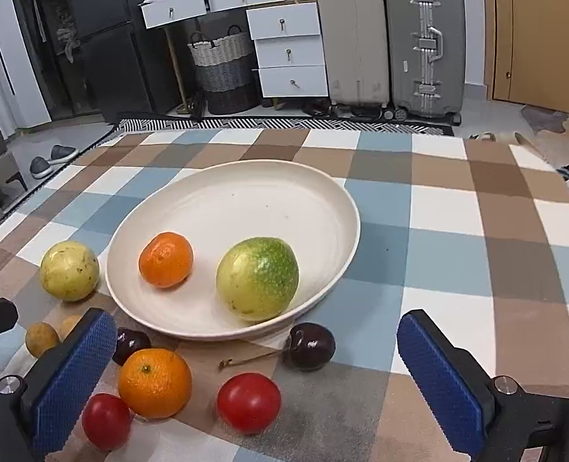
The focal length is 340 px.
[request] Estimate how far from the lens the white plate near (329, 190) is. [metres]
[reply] About 0.286 metres from the camera.
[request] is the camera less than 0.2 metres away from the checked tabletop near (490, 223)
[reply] No.
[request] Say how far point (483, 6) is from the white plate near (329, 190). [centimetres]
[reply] About 191.5 centimetres apart.
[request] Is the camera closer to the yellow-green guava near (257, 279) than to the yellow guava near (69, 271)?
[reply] Yes.
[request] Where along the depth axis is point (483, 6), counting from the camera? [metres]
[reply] Roughly 1.333 metres.
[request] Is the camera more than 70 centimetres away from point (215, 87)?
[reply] Yes.
